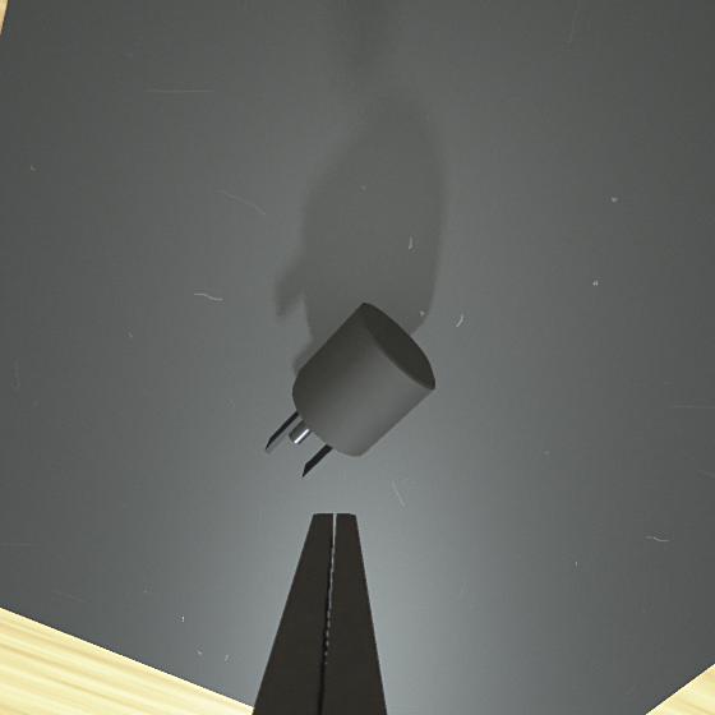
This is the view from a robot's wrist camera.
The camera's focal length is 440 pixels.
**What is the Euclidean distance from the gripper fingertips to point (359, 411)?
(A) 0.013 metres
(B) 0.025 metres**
(B) 0.025 metres

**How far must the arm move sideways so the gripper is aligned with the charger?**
0.004 metres to the right

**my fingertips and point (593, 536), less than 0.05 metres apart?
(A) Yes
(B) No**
(B) No

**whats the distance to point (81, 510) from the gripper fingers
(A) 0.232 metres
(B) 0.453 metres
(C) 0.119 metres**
(C) 0.119 metres

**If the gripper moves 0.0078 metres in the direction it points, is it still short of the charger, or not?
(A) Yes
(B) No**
(A) Yes

